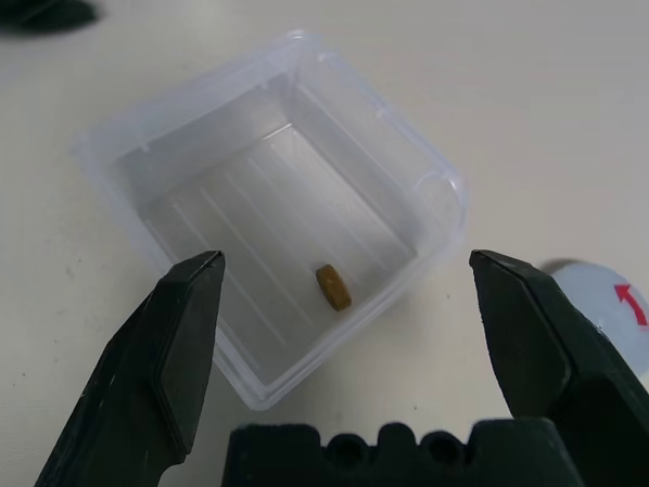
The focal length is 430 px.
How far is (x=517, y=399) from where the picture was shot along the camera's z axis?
0.311ft

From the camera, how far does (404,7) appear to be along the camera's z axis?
294mm

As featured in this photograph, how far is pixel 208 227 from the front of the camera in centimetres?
19.9

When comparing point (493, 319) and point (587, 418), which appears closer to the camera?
point (587, 418)

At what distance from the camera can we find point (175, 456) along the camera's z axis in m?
0.089

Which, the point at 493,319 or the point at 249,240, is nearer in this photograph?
the point at 493,319

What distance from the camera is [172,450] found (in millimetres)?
89

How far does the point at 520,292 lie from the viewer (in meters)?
0.097

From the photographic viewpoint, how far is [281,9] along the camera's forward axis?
28.3 centimetres

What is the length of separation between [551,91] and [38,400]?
31.8cm

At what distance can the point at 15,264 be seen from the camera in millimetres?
188

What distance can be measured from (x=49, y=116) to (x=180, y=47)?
8.7 cm

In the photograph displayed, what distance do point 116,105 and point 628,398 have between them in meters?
0.255

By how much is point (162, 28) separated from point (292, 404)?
0.239m

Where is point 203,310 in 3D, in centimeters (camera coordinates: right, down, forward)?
(-3.1, 1.7, 10.8)

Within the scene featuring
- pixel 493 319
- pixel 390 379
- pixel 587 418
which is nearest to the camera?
pixel 587 418

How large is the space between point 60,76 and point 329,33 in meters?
0.165

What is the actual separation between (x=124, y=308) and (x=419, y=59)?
22.6 centimetres

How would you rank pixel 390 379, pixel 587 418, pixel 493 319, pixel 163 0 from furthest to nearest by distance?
pixel 163 0 > pixel 390 379 > pixel 493 319 > pixel 587 418

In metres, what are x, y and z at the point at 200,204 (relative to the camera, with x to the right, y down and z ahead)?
(-0.060, -0.019, 0.203)

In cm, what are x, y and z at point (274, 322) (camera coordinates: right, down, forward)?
(-2.2, 3.4, 18.5)

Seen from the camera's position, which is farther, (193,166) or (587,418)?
(193,166)

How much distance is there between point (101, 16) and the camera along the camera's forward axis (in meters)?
0.264
